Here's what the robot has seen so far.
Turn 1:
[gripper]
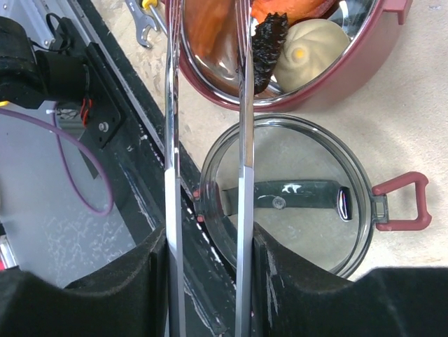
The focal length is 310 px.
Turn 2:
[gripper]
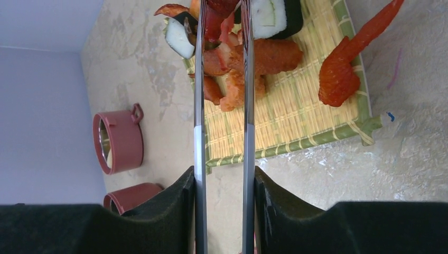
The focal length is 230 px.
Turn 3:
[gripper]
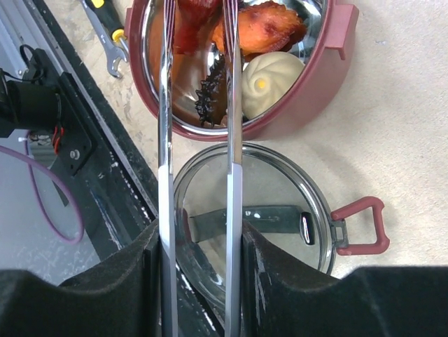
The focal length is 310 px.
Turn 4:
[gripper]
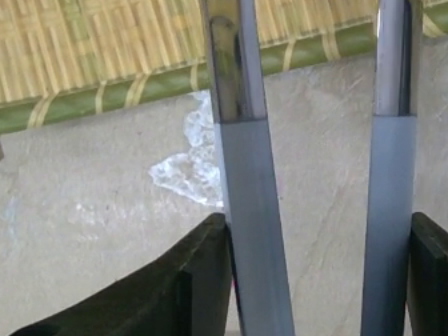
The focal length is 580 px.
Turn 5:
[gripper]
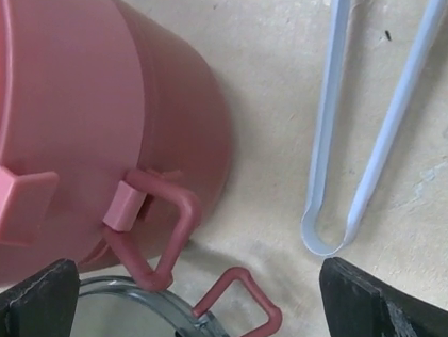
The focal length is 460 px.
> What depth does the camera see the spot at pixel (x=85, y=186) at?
16.0 centimetres.
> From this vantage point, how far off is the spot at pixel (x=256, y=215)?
26.3 centimetres.
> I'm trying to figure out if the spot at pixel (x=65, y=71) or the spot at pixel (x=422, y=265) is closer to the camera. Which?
The spot at pixel (x=65, y=71).
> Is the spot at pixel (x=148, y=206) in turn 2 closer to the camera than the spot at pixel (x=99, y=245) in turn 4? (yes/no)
Yes.
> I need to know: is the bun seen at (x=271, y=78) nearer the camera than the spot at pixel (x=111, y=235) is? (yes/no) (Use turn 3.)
Yes.
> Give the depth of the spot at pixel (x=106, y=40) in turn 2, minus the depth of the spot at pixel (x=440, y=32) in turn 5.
37.5 centimetres.
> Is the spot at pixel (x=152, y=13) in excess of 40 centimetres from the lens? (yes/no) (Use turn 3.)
No.
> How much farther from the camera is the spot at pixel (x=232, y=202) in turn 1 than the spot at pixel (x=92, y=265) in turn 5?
7.8 centimetres.
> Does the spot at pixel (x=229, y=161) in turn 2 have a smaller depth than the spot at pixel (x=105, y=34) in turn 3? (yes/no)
Yes.
